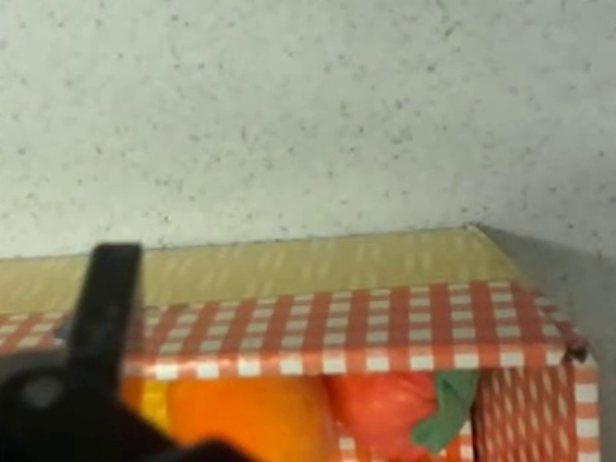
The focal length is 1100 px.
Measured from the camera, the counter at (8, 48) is 34.8 cm away.
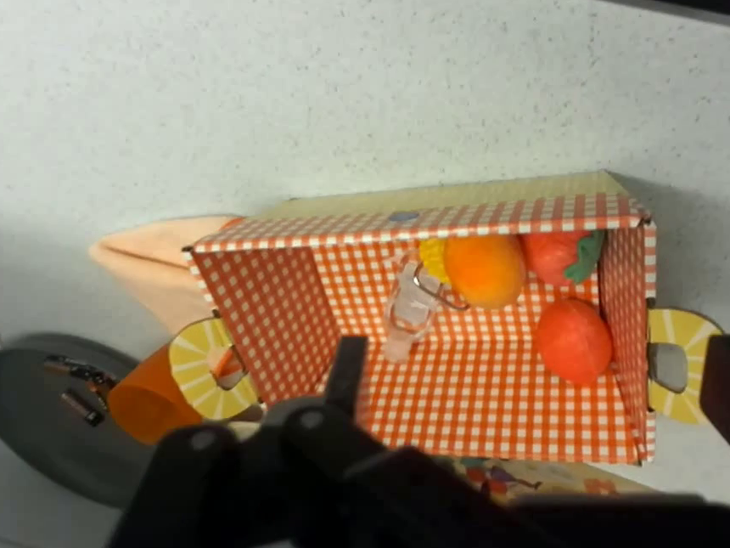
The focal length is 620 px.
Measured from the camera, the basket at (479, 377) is 45.7 cm away.
